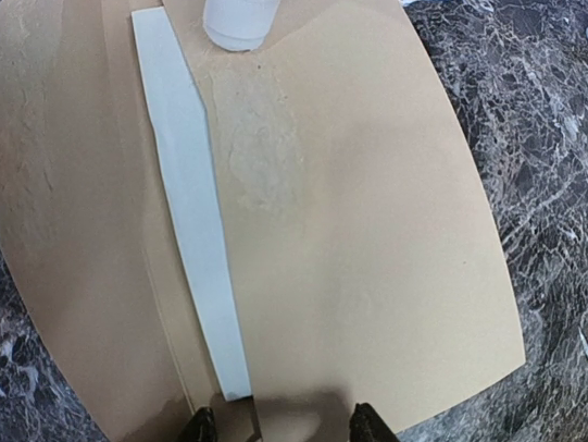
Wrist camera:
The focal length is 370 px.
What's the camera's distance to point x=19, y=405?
From the viewpoint of this photo, point x=19, y=405 is 8.5 cm away.
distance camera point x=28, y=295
From where the picture was taken, point x=28, y=295 is about 9.1 cm away.
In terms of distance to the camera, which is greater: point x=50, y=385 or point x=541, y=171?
Checking point x=50, y=385 against point x=541, y=171, the farther from the camera turns out to be point x=541, y=171.
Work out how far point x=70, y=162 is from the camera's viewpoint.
The range from the camera to point x=70, y=162 is 9.9 cm.
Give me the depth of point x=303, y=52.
Measured from the camera, point x=303, y=52 is 11.7 cm away.
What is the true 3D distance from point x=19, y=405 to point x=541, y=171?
The segment joining point x=19, y=405 and point x=541, y=171 has a length of 20.5 cm.
